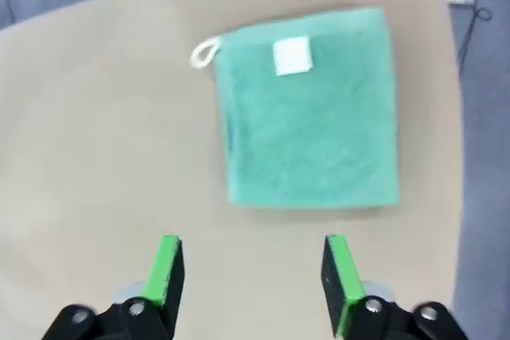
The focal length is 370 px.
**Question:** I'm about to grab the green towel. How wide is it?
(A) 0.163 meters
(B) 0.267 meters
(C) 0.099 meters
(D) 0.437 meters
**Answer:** (A)

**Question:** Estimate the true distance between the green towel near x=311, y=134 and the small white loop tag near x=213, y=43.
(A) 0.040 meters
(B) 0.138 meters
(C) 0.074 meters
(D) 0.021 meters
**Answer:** (B)

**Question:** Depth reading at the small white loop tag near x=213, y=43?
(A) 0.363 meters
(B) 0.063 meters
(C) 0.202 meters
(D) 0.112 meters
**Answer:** (A)

